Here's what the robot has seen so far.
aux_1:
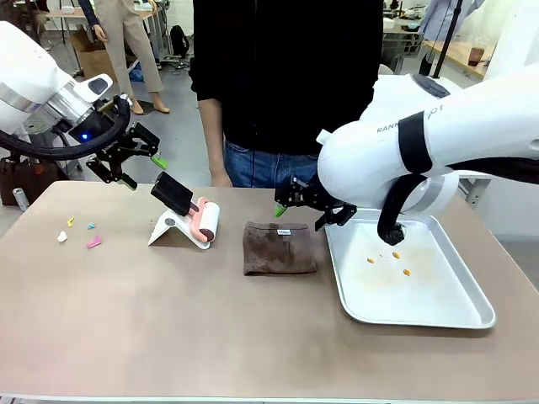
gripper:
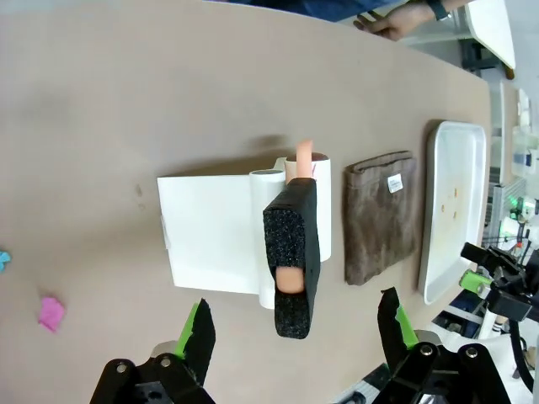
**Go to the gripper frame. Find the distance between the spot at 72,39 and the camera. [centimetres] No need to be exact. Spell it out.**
Eighteen centimetres

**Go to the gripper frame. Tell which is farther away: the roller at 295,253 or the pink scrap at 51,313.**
The pink scrap

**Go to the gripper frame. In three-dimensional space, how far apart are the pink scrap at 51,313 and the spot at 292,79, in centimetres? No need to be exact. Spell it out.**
Thirty-three centimetres

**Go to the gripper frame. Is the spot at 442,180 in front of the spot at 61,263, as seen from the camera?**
No

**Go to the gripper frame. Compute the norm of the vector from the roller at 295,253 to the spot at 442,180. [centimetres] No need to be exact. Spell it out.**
Fifty centimetres

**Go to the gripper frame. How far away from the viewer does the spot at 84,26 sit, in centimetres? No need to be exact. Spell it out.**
Nineteen centimetres

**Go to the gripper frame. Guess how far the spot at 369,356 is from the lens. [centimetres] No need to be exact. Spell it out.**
Fifty centimetres

